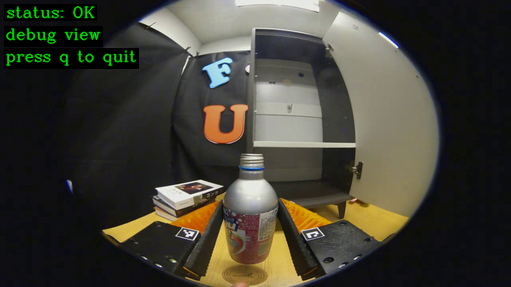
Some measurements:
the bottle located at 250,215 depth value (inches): 4
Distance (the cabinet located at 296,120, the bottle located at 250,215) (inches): 22
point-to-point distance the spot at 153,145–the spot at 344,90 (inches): 40
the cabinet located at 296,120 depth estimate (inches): 22
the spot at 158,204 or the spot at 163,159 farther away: spot at 163,159
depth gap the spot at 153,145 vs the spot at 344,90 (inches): 10
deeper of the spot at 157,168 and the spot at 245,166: spot at 157,168
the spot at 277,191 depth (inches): 17
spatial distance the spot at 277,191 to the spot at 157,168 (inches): 27
